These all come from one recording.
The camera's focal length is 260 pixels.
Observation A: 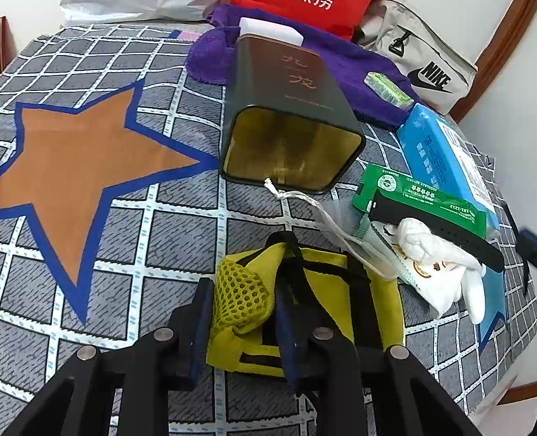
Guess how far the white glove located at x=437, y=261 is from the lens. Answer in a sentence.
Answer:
The depth of the white glove located at x=437, y=261 is 14.6 cm.
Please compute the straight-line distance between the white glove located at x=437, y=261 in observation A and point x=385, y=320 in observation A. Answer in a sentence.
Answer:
The vector from the white glove located at x=437, y=261 in observation A to point x=385, y=320 in observation A has a length of 6.7 cm.
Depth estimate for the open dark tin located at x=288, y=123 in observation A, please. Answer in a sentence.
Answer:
From the lens, the open dark tin located at x=288, y=123 in observation A is about 12.9 cm away.
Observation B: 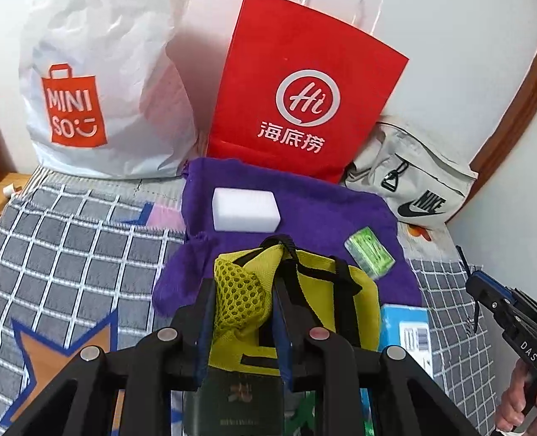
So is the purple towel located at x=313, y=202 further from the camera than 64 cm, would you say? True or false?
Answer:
false
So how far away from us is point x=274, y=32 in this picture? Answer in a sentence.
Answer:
Seen from the camera, point x=274, y=32 lies at a depth of 23.8 cm.
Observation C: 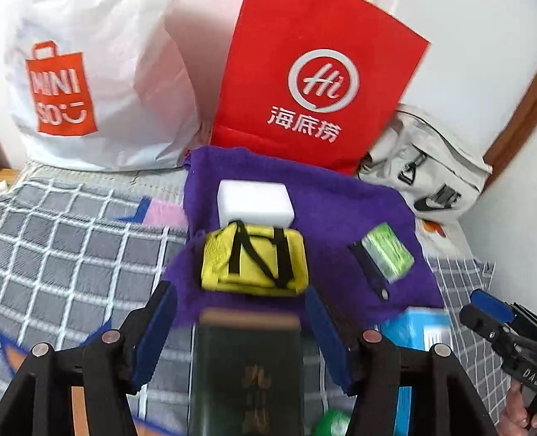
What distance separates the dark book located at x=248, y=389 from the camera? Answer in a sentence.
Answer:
From the viewpoint of this photo, the dark book located at x=248, y=389 is 14.2 cm away.
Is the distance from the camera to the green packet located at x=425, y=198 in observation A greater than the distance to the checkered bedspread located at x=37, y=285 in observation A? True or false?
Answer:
true
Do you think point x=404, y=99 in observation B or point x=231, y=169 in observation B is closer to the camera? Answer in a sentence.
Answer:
Point x=404, y=99 in observation B and point x=231, y=169 in observation B differ in depth, and the closer of them is point x=231, y=169 in observation B.
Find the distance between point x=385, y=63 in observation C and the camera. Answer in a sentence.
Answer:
Seen from the camera, point x=385, y=63 in observation C lies at a depth of 24.3 cm.
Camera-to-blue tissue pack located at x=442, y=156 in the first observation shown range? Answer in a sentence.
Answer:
The depth of the blue tissue pack located at x=442, y=156 in the first observation shown is 21.0 cm.
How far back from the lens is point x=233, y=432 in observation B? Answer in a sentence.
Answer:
Point x=233, y=432 in observation B appears at a camera distance of 14.0 cm.
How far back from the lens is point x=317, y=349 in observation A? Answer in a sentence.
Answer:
The range from the camera to point x=317, y=349 in observation A is 7.2 cm.
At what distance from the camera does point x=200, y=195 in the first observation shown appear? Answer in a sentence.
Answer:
Seen from the camera, point x=200, y=195 in the first observation shown lies at a depth of 15.0 cm.
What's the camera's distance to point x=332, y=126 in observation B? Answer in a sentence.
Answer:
Looking through the camera, point x=332, y=126 in observation B is about 34.1 cm away.
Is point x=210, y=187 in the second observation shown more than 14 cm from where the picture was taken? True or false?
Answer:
true
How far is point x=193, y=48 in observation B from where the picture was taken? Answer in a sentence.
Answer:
The z-distance from the camera to point x=193, y=48 in observation B is 32.4 cm.
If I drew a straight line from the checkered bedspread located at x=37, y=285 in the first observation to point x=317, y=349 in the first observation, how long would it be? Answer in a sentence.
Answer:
The 3D distance between the checkered bedspread located at x=37, y=285 in the first observation and point x=317, y=349 in the first observation comes to 13.5 cm.
